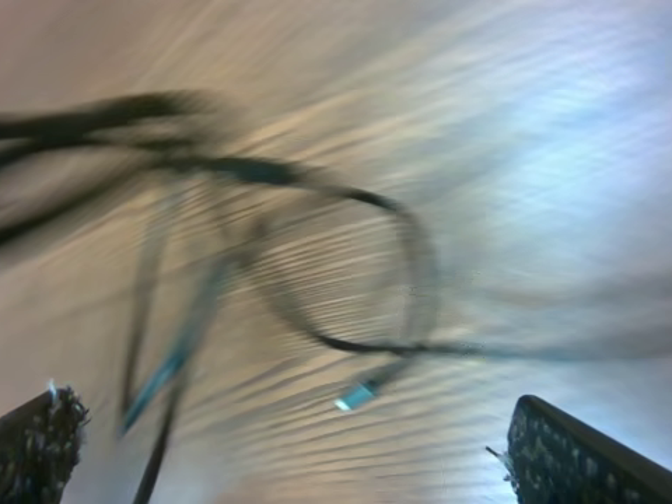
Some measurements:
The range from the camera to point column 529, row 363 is 24.6 cm.
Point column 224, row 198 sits 32.7 cm from the camera.
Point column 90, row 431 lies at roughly 43.4 cm from the camera.
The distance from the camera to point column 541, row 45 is 22.9 cm.
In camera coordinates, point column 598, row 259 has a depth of 22.8 cm.
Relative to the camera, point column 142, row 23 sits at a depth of 35.0 cm.
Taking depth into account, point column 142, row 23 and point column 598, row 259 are 35.9 cm apart.
